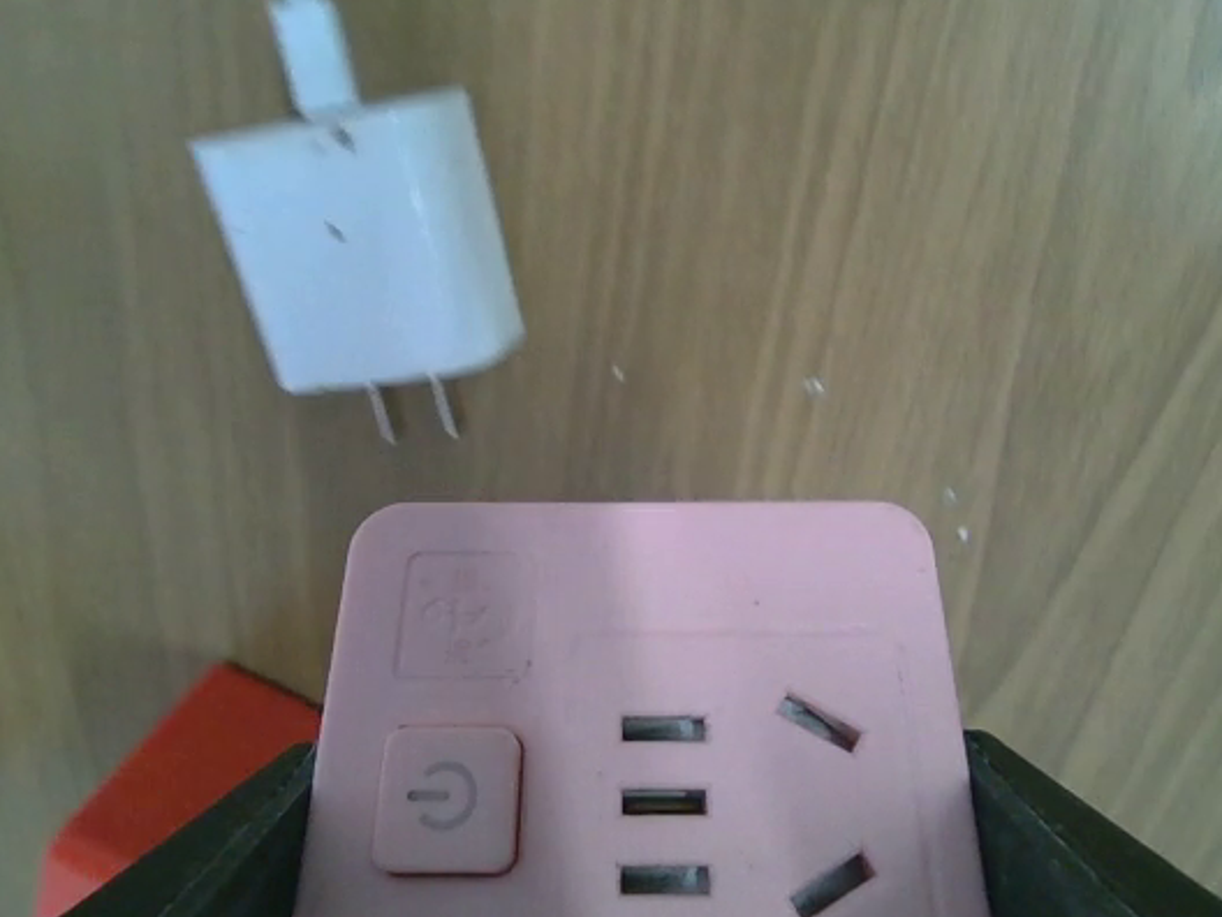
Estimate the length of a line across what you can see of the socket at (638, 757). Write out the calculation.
Physical size ~ 5.8 cm
Endpoints: (318, 757), (963, 757)
Size in the image = 963 - 318 = 645 px
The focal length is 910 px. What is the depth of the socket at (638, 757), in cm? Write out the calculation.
Depth = focal length * physical size / size in the image = 910 * 5.8 / 645 = 8.2 cm
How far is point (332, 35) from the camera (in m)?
0.140
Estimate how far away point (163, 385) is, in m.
0.194
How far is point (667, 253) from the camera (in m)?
0.159
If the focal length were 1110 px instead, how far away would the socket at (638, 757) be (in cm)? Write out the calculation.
Depth = focal length * physical size / size in the image = 1110 * 5.8 / 645 = 10.0 cm
